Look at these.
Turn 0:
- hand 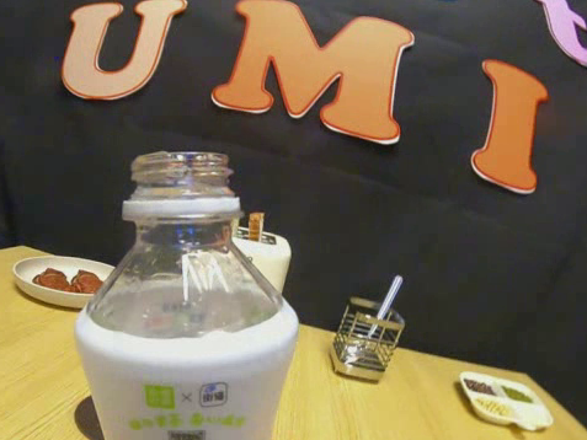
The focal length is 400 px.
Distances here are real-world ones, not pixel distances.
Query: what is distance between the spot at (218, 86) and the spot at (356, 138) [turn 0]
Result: ~10 inches
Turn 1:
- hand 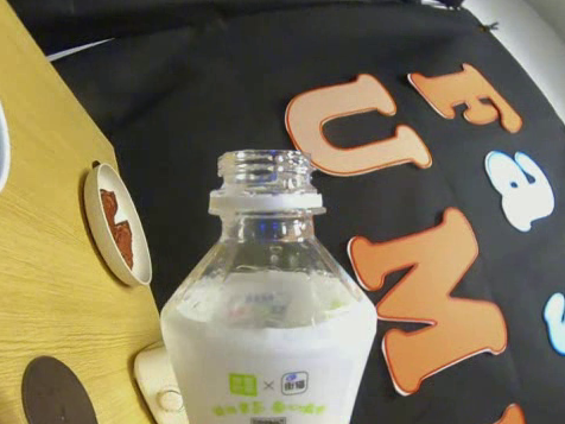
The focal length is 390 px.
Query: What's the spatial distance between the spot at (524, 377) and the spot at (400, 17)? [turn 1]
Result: ~44 inches
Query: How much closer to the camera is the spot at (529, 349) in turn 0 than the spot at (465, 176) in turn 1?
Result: 6 inches
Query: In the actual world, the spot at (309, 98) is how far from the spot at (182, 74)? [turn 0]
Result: ~10 inches
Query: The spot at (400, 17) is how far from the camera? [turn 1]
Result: ~39 inches
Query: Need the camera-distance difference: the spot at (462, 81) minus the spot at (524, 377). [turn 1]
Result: ~11 inches
